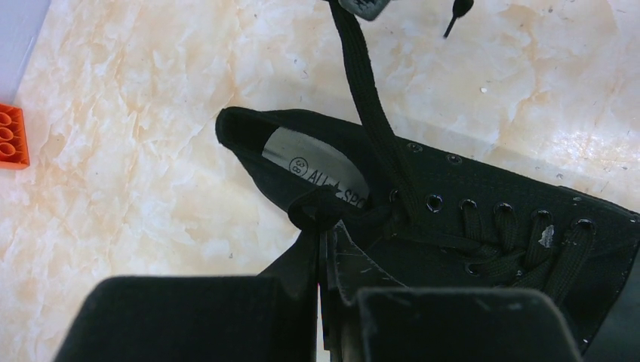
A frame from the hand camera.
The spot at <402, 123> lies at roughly 21.5 cm from the camera.
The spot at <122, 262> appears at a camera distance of 27.4 cm.
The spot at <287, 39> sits 24.6 cm from the camera.
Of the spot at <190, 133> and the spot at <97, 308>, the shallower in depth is the spot at <97, 308>.
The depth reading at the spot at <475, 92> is 20.3 cm.
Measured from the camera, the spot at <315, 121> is 17.9 cm away.
